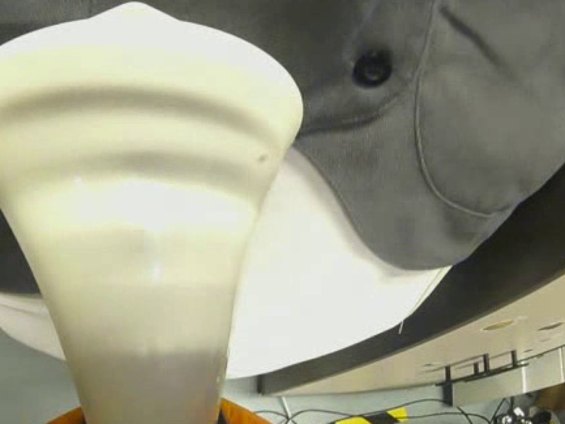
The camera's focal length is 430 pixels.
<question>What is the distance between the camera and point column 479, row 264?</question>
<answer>The camera is 0.321 meters from point column 479, row 264.</answer>
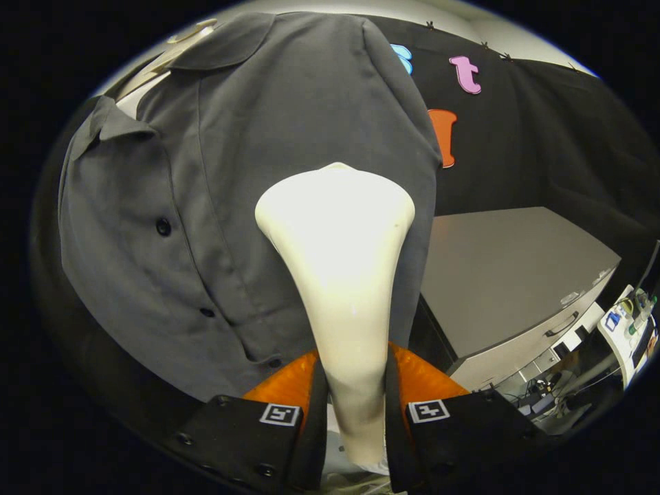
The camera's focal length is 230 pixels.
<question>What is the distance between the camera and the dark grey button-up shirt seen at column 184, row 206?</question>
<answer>The camera is 0.149 meters from the dark grey button-up shirt seen at column 184, row 206.</answer>
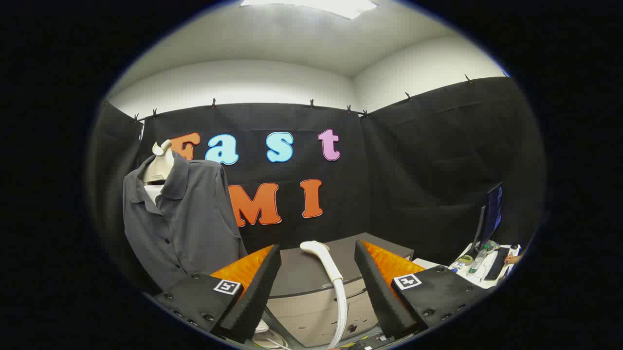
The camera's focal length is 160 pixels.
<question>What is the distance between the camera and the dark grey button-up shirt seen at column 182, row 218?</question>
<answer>The camera is 0.320 meters from the dark grey button-up shirt seen at column 182, row 218.</answer>
